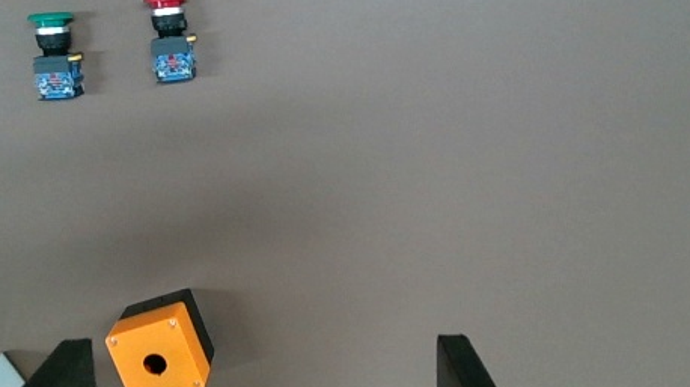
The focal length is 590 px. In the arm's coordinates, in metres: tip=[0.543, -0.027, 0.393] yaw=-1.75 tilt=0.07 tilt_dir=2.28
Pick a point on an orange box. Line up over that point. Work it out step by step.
Orange box: pixel (161, 347)
Spot straight below the gripper: (306, 127)
Gap right in the picture ≈ -0.135 m
Gap up in the picture ≈ -0.194 m
Picture right, in the arm's axes = (cos(yaw), sin(yaw)) = (cos(-1.75), sin(-1.75)) = (-0.178, -0.984)
Picture up, in the arm's axes = (-sin(yaw), cos(yaw)) = (0.984, -0.178)
Move = gap right * picture right + gap up * picture up = -0.135 * (-0.178, -0.984) + (-0.194) * (0.984, -0.178) = (-0.167, 0.167) m
New position = tip + move = (0.543, -0.027) + (-0.167, 0.167) = (0.376, 0.140) m
Distance to move = sqrt((-0.167)^2 + 0.167^2) = 0.236 m
Lined up before moving (within 0.02 m)? 0.236 >= 0.02, so no
